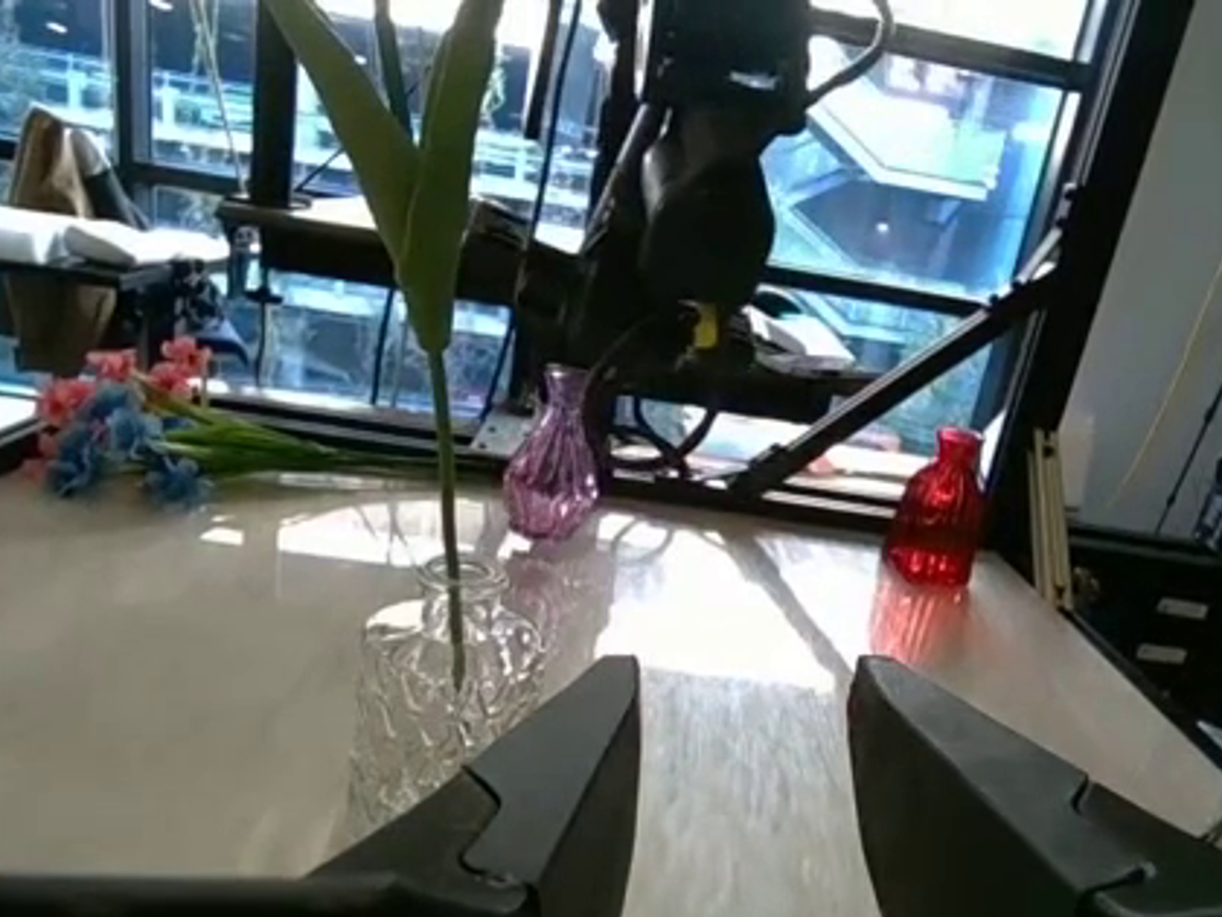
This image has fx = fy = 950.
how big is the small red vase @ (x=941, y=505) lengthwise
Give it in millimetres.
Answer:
I'd say 118 millimetres.
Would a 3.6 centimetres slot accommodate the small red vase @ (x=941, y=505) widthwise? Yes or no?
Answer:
No.
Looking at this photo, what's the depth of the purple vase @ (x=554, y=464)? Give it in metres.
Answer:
Close to 0.600 metres.
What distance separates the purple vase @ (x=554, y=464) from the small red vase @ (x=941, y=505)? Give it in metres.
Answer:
They're about 0.296 metres apart.
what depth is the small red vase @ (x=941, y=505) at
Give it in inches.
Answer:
The small red vase @ (x=941, y=505) sits about 27.7 inches away.
